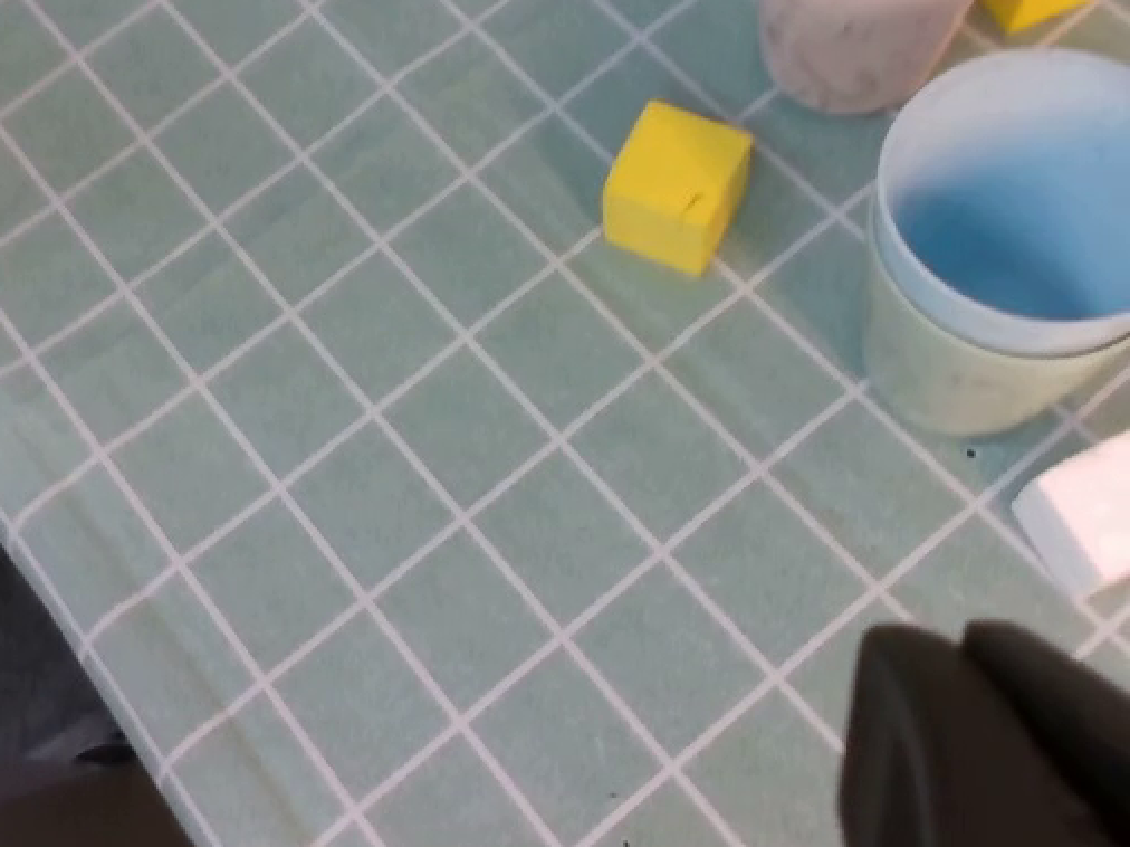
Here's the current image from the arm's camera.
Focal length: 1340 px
Measure the width of the yellow cube at pixel (675, 184) from the image. (in mm)
Answer:
About 43 millimeters.
Please report the distance between the lens and the yellow cube at pixel (675, 184). (in mm)
Answer:
443 millimeters from the camera.
